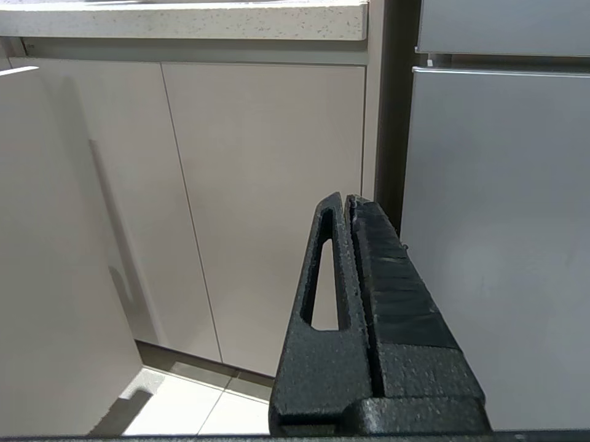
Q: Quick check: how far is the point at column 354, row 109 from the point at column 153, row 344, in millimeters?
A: 778 millimeters
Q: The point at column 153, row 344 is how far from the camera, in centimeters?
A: 99.1 centimeters
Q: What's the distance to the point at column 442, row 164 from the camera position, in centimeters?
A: 43.6 centimeters
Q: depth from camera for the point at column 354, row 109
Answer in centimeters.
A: 52.7 centimeters
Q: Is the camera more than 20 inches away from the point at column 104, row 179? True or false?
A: True
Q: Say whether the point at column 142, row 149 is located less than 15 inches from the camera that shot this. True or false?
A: False
